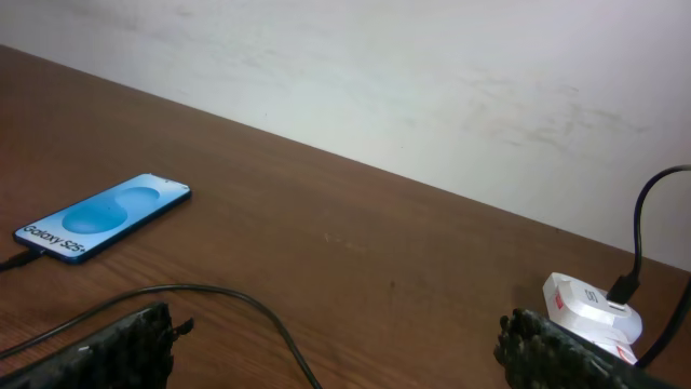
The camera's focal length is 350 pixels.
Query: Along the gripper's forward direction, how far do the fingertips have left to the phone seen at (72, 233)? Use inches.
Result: Estimated 8.2 in.
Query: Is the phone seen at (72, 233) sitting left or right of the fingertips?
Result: For the phone seen at (72, 233), it's left.
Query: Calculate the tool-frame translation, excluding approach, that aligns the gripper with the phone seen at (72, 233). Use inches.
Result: It's 10.1 in left and 3.9 in down.
